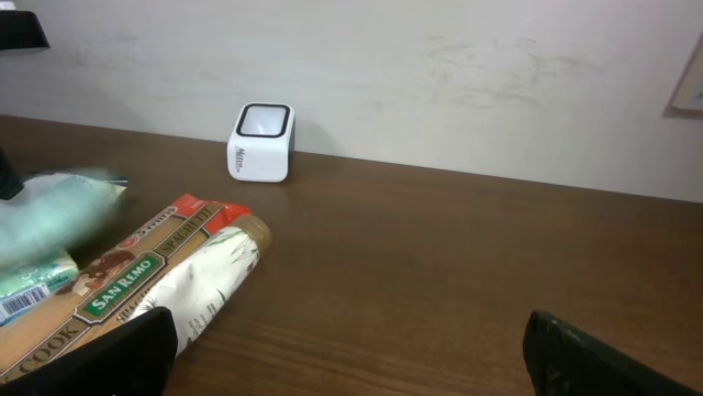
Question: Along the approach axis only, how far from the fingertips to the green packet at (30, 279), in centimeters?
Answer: 14.9cm

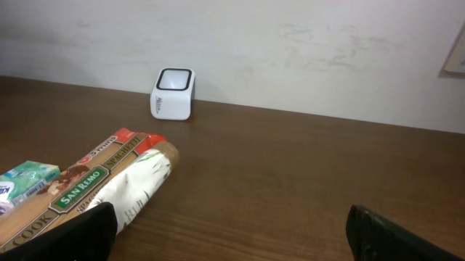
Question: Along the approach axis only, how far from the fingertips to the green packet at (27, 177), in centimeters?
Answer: 15.3cm

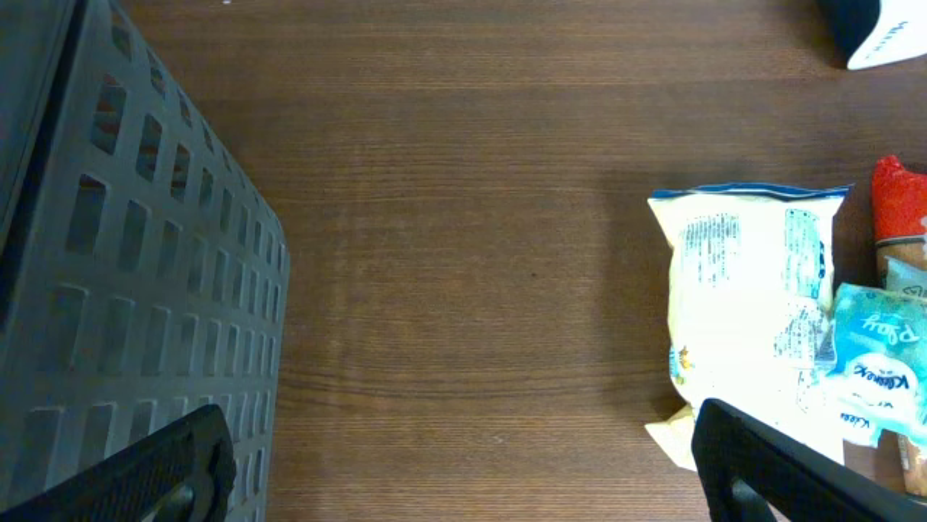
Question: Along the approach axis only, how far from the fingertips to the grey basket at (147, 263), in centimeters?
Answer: 8.5cm

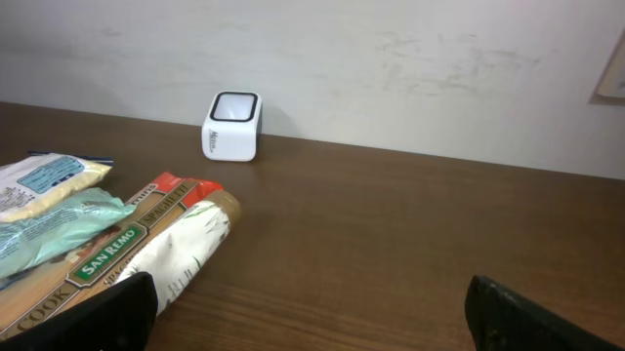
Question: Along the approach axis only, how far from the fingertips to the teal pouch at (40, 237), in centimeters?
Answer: 15.5cm

